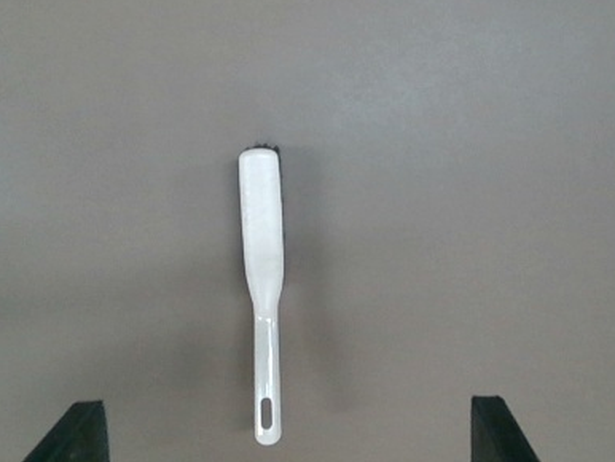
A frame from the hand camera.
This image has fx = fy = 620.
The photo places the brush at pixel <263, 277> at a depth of 58.4 cm.
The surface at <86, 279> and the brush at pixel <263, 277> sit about 19.9 cm from each other.
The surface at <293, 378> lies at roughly 65.6 cm from the camera.
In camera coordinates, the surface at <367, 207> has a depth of 63.2 cm.
